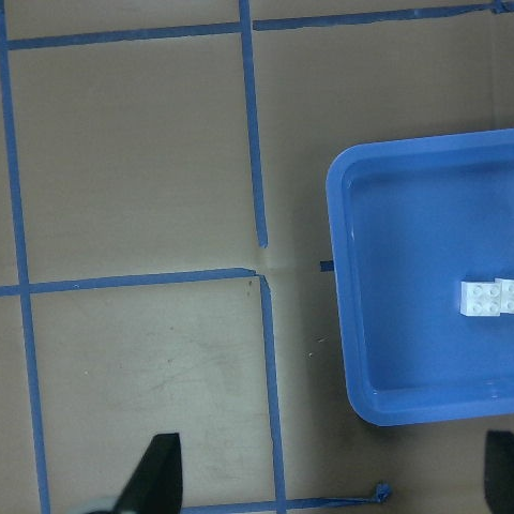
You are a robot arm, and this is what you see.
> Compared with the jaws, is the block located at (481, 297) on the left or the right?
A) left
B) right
B) right
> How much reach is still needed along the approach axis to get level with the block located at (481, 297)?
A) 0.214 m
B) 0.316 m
B) 0.316 m
